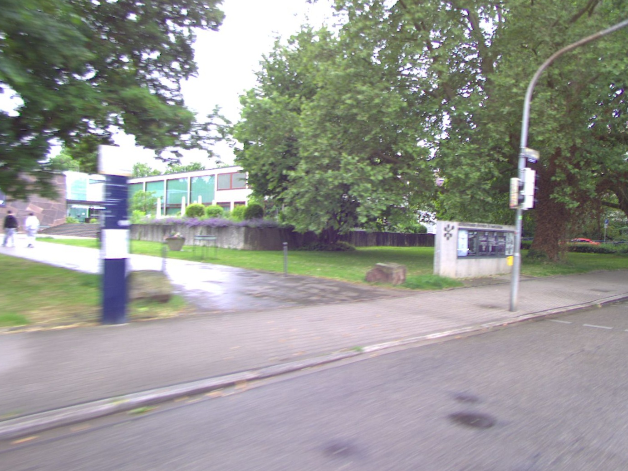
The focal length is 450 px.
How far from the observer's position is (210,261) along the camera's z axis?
1832 cm

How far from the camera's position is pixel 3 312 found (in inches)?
251

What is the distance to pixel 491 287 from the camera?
1324cm

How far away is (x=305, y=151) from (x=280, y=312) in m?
11.4

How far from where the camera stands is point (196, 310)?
7.90m

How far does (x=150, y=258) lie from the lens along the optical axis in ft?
60.9

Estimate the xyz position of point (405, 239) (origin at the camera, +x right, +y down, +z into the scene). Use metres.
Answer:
(8.52, 0.34, 41.91)

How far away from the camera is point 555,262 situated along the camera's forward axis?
68.6 ft

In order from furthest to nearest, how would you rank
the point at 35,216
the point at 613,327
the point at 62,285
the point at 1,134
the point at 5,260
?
1. the point at 35,216
2. the point at 5,260
3. the point at 1,134
4. the point at 62,285
5. the point at 613,327

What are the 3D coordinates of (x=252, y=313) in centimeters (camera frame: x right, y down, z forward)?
(-109, 134, 796)

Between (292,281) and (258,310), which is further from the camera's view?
(292,281)

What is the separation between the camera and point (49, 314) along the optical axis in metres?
6.70

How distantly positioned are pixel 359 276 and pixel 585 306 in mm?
5981

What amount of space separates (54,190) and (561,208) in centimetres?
2116

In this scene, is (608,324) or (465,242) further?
(465,242)

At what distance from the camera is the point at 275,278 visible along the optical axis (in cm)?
1339

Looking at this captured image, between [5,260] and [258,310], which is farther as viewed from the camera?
[5,260]

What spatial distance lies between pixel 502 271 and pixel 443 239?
3887mm

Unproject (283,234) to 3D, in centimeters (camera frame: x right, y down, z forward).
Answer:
(-204, -4, 2985)

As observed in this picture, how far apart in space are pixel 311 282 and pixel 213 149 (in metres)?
4.62

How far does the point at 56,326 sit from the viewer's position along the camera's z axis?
20.4 ft

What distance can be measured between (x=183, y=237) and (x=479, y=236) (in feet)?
72.3

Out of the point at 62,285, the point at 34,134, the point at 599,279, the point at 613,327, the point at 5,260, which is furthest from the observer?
the point at 599,279
